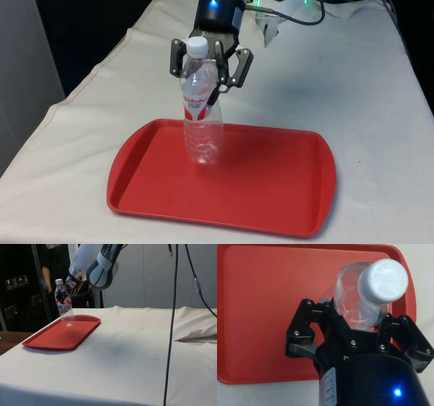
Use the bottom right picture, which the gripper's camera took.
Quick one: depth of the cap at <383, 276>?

Maybe 0.157m.

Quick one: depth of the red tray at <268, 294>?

Maybe 0.390m.

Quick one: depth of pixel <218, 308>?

Maybe 0.368m.

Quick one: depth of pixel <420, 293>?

Maybe 0.441m.

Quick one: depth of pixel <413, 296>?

Maybe 0.408m.

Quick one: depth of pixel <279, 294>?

Maybe 0.393m.

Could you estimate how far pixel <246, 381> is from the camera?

The camera is 0.376m from pixel <246, 381>.

